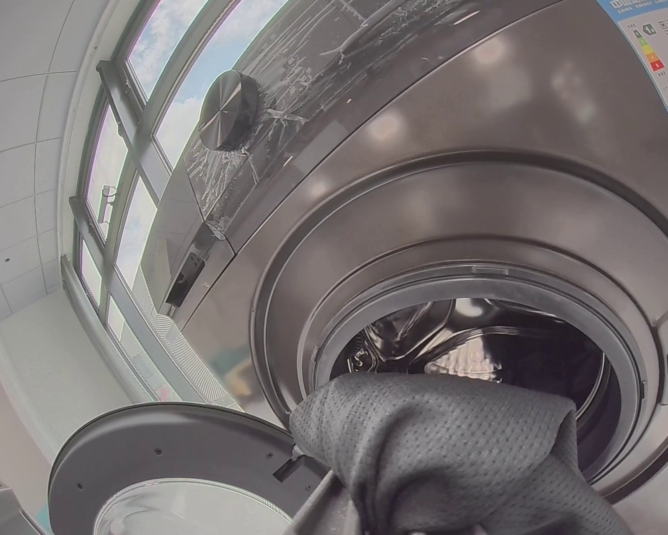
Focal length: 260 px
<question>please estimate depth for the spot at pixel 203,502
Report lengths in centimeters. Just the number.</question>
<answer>20.9</answer>
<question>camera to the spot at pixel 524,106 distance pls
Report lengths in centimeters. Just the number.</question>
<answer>10.5</answer>
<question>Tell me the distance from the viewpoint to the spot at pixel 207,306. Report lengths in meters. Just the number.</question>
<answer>0.287</answer>
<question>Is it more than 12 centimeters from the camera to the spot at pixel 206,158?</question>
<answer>Yes</answer>
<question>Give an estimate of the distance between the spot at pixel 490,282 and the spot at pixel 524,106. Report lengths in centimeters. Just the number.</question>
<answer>10.2</answer>
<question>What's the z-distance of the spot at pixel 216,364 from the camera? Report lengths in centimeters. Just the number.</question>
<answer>33.5</answer>
